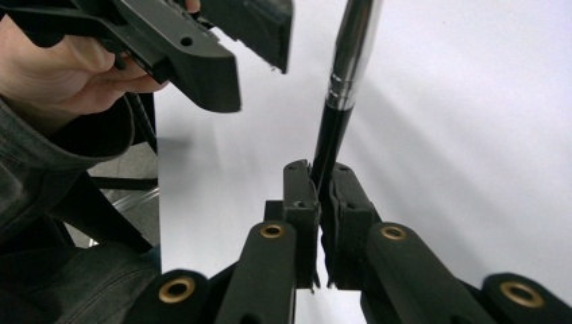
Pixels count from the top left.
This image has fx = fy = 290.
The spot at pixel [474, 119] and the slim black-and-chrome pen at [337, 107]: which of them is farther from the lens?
the spot at pixel [474, 119]
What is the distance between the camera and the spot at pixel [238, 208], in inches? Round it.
9 in
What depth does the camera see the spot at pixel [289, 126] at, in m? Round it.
0.26 m
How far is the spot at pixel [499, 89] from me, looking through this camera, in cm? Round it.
20 cm
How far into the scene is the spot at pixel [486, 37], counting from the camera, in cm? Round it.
23 cm
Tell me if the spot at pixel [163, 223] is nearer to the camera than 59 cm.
yes
